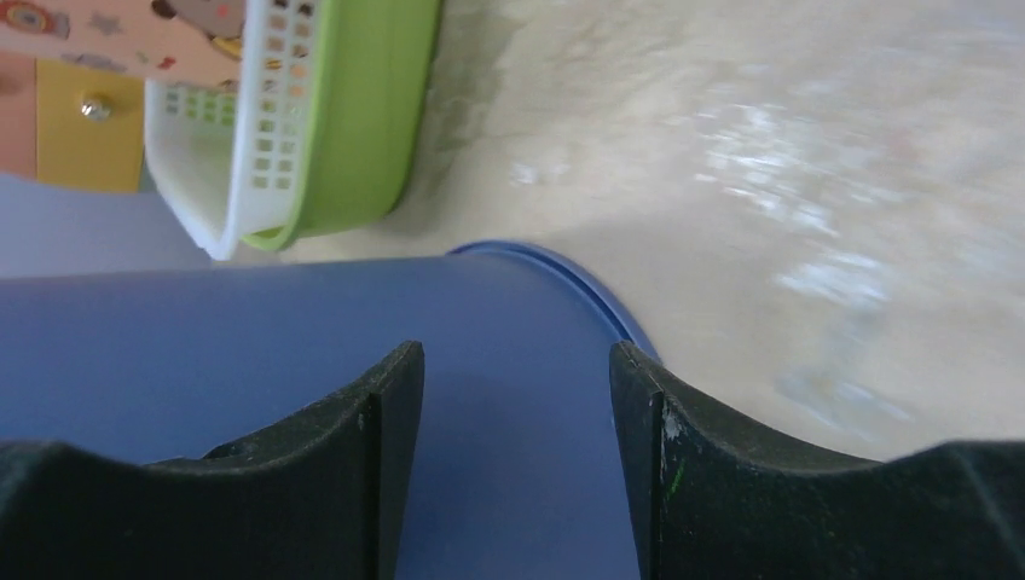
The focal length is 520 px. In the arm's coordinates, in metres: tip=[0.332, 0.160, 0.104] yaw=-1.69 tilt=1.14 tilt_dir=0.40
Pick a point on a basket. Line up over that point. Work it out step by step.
Basket: pixel (279, 157)
Spot straight below the gripper: (684, 338)
Offset right in the picture: about -0.176 m
Offset up in the picture: about 0.092 m
Picture right, in the arm's axes = (cos(yaw), sin(yaw)) = (cos(-1.69), sin(-1.69)) = (-0.119, -0.993)
Picture up, in the arm's axes = (-sin(yaw), cos(yaw)) = (0.993, -0.119)
Move = offset right * picture right + offset up * picture up = -0.176 * (-0.119, -0.993) + 0.092 * (0.993, -0.119) = (0.112, 0.164) m
Goal = tip + move = (0.332, 0.160) + (0.112, 0.164) = (0.444, 0.324) m
Length of the move = sqrt(0.112^2 + 0.164^2) = 0.199 m
Lined up before moving (within 0.02 m)? 0.199 >= 0.02, so no
